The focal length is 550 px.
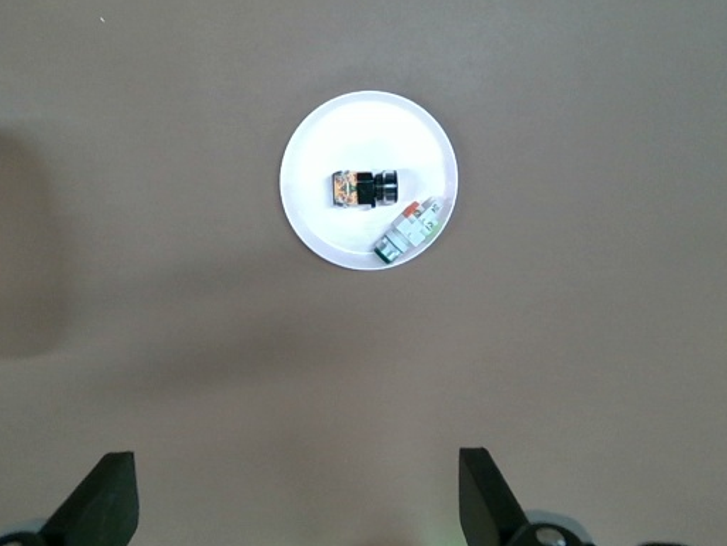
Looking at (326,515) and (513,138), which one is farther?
(326,515)

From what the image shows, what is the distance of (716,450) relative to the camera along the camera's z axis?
2.211 feet

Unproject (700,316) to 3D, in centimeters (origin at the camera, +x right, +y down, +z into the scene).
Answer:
(38.0, 4.9, 63.6)

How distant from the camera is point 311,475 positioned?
2.149 feet

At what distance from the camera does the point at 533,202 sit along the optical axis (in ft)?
1.964

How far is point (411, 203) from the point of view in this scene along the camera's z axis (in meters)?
0.590

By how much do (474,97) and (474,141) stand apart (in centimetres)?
4.5

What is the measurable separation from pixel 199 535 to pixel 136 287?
0.317 m

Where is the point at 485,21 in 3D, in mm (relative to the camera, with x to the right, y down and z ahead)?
(124, -255, 557)

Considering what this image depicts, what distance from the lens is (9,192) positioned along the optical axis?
566 millimetres

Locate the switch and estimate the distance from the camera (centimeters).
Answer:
(367, 185), 56.0 centimeters

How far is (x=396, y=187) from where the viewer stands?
1.848 feet

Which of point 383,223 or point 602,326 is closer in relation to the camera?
point 383,223

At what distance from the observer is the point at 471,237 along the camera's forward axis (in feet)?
1.981

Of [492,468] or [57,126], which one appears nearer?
[492,468]

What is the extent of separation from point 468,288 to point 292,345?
20.6cm

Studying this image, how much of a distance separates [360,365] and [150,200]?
29.4 centimetres

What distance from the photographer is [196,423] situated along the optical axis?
633 millimetres
